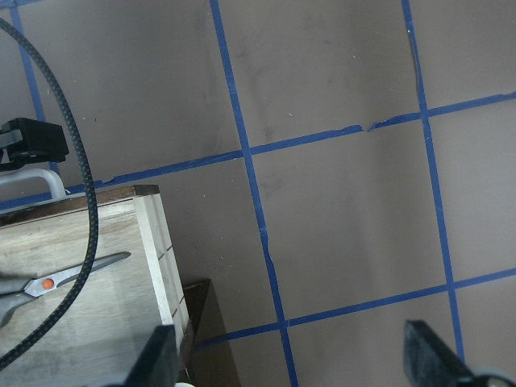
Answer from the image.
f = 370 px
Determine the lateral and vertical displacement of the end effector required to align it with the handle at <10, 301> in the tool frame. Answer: left by 25.6 centimeters / down by 6.7 centimeters
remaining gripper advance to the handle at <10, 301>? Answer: 19.2 centimeters
